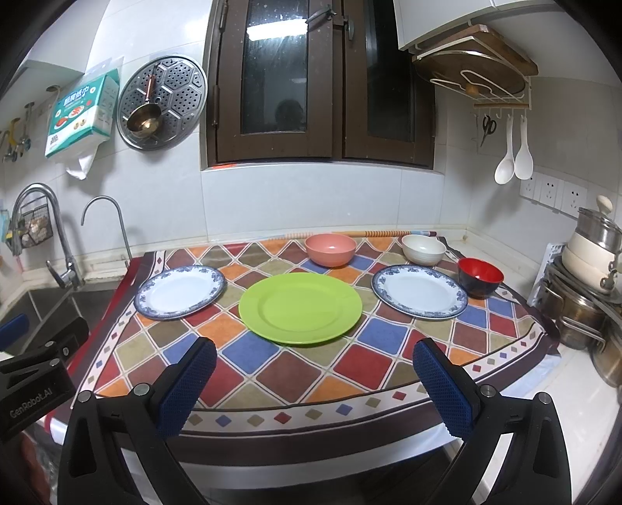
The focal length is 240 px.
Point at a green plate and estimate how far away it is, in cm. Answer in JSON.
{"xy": [299, 307], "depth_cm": 41.4}
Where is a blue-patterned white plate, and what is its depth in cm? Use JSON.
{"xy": [420, 291], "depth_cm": 46.3}
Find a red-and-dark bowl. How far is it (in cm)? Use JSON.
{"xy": [480, 282], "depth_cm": 39.2}
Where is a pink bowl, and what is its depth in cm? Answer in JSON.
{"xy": [327, 244], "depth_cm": 60.7}
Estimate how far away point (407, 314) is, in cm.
39.5
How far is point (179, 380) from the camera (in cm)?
7.1
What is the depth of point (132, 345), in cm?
29.8
